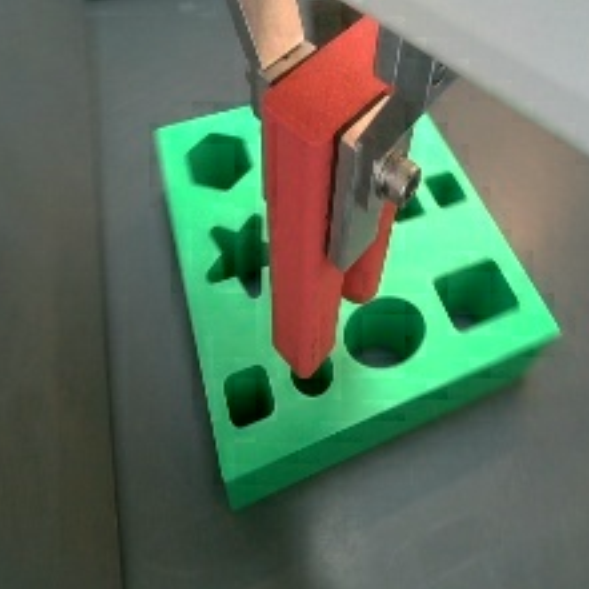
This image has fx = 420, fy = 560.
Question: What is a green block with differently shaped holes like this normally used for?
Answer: It is used for fitting matching shaped pieces into its holes.

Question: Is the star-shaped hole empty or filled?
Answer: Empty.

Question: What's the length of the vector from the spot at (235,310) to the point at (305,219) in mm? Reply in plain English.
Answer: Straight line: 151 mm.

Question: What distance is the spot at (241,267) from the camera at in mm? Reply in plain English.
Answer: I'd estimate 326 mm.

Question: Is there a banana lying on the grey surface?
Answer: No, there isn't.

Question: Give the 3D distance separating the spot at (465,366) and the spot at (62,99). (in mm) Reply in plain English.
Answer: roughly 385 mm

